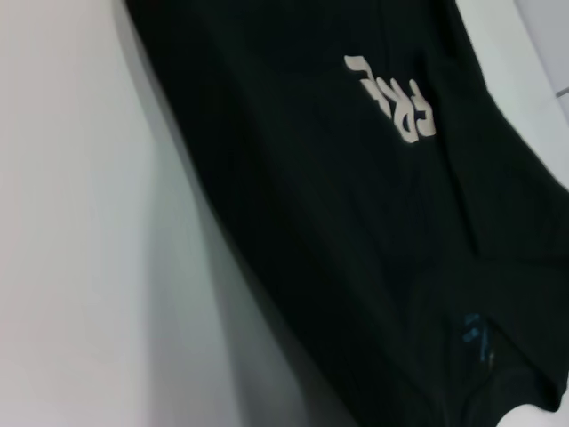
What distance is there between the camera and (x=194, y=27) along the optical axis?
24.5 centimetres

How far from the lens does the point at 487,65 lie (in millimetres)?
621

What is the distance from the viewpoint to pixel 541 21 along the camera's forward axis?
0.880m

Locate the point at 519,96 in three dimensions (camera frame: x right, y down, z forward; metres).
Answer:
(0.299, -0.150, 0.680)

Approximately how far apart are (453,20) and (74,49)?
41.6cm

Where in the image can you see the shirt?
(356, 222)

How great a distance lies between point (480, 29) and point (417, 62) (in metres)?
0.255

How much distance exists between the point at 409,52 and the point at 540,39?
551mm

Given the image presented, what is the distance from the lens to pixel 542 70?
87.0cm

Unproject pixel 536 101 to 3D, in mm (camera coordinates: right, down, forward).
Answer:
(352, -158, 747)

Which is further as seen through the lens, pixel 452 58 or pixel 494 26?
pixel 494 26

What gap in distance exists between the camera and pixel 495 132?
51.3 centimetres

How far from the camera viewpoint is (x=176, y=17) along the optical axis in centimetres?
24.5

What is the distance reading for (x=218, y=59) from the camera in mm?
242

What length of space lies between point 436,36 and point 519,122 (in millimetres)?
183

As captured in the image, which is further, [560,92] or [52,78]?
[560,92]

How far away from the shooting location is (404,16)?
47.6 cm

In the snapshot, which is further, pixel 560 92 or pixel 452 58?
pixel 560 92
